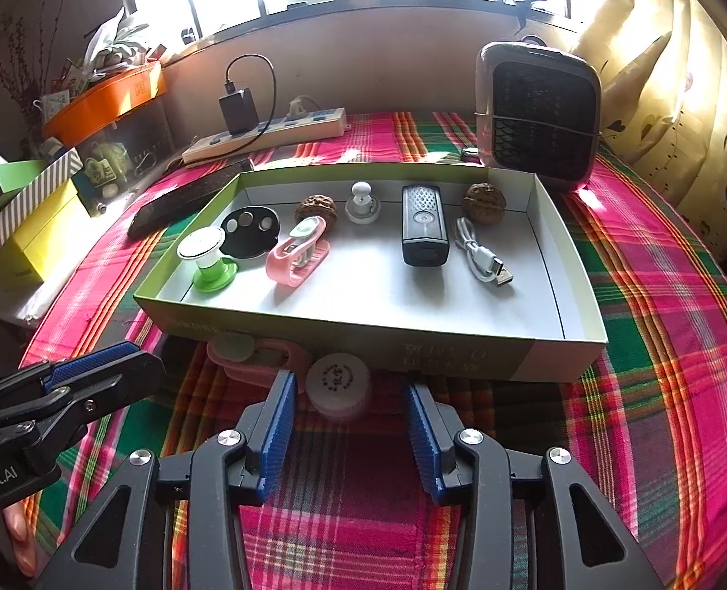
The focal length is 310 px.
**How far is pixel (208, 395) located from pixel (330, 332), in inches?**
It comes to 3 in.

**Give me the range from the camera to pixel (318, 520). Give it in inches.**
Depth: 4 in.

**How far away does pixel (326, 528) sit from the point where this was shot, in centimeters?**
Around 9 cm.

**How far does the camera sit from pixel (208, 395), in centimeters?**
The camera is 14 cm from pixel (208, 395).

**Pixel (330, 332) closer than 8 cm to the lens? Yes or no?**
No.

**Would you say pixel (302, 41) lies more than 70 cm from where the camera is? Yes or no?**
No.

